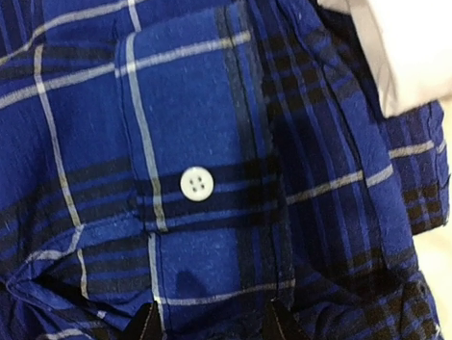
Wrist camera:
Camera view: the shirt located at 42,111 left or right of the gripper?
Left.

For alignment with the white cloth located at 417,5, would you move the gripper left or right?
Right.

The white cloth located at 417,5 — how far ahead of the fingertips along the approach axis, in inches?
About 1.2 inches.

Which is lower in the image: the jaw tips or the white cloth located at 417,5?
The jaw tips.

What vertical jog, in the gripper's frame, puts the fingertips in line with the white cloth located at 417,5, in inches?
Up by 3.7 inches.

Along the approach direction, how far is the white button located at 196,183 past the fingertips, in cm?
About 4.4 centimetres.

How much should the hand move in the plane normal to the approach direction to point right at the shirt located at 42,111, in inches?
Left by 2.5 inches and up by 2.0 inches.

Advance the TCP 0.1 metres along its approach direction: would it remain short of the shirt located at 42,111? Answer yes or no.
No.

